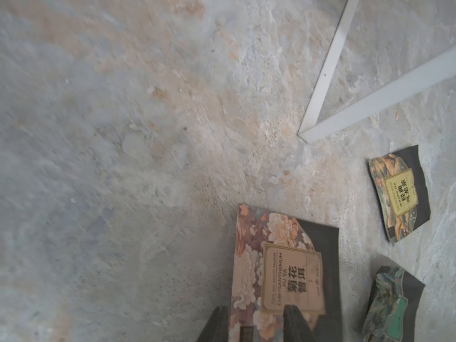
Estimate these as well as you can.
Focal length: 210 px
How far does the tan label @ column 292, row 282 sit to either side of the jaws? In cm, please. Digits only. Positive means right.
+2.3

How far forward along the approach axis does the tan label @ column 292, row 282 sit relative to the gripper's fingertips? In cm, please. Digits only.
3.3

